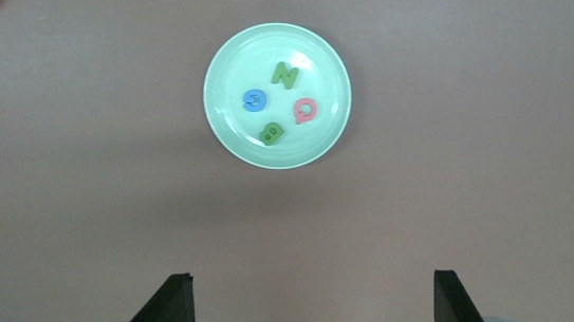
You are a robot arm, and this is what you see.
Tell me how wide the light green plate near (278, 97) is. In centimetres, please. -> 20 cm
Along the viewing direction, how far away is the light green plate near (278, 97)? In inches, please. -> 23 in
